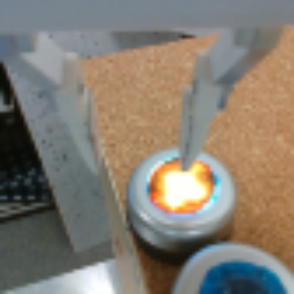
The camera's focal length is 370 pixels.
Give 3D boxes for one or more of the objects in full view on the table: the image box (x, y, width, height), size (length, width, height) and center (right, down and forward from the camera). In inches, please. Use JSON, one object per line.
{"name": "round silver tin", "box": [126, 147, 112, 105], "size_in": [2.5, 2.5, 1.6], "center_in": [0.8, 1.5, 9.2]}

